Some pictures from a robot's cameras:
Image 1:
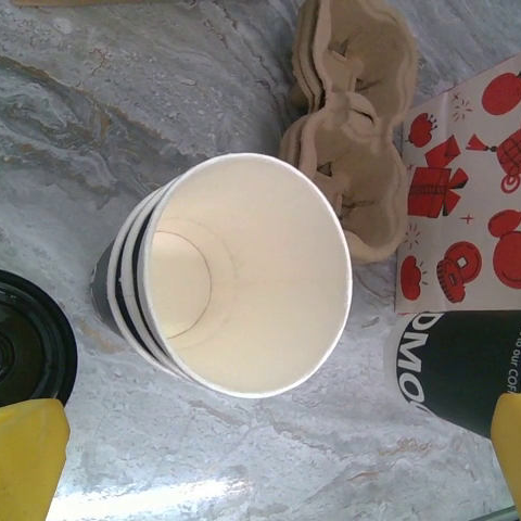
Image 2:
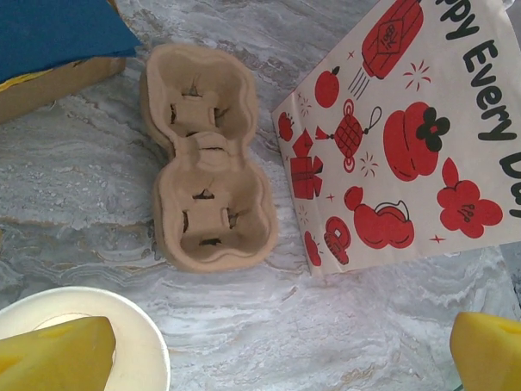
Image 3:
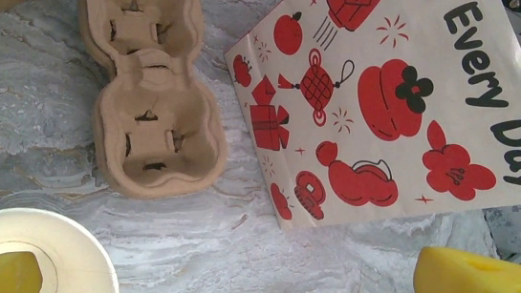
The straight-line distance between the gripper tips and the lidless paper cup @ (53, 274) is 21.0 centimeters.
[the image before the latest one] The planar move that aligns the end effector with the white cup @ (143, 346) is 7.1 centimeters to the left and 7.0 centimeters down.
